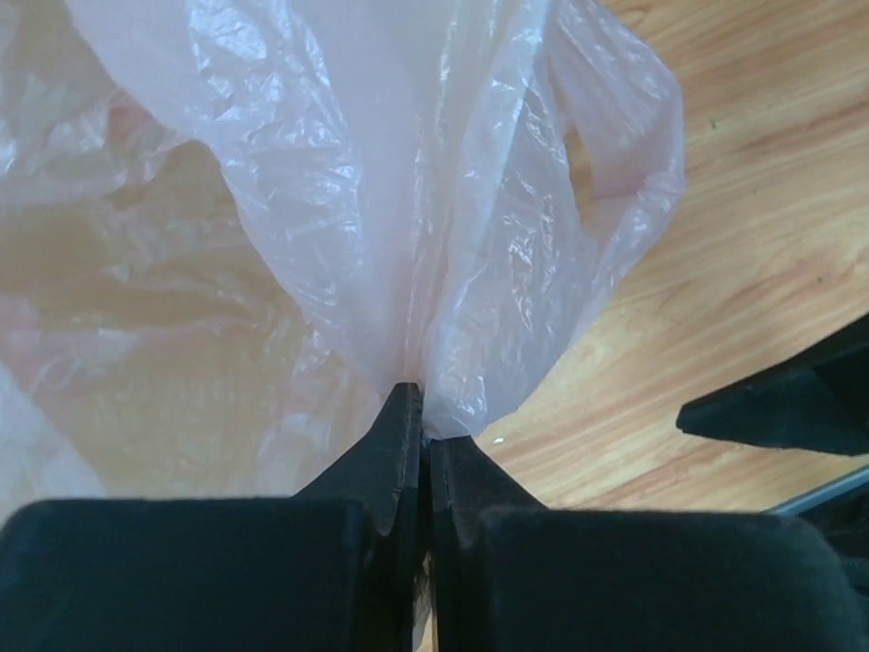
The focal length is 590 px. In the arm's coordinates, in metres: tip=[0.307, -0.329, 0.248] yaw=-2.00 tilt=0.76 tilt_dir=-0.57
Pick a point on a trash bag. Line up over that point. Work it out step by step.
Trash bag: pixel (212, 216)
Spot straight below the gripper: (384, 317)
Error right in the picture ~ -0.104 m
Error up in the picture ~ 0.060 m
Picture right, in the arm's axes = (cos(yaw), sin(yaw)) = (cos(-2.00), sin(-2.00)) = (-0.416, -0.909)
Picture up, in the arm's axes = (-sin(yaw), cos(yaw)) = (0.909, -0.416)
Move = error right * picture right + error up * picture up = -0.104 * (-0.416, -0.909) + 0.060 * (0.909, -0.416) = (0.098, 0.070) m
New position = tip + move = (0.307, -0.329) + (0.098, 0.070) = (0.405, -0.259) m
Distance to move = sqrt(0.098**2 + 0.070**2) = 0.120 m
Lined up before the move (within 0.02 m)? 0.120 >= 0.02, so no
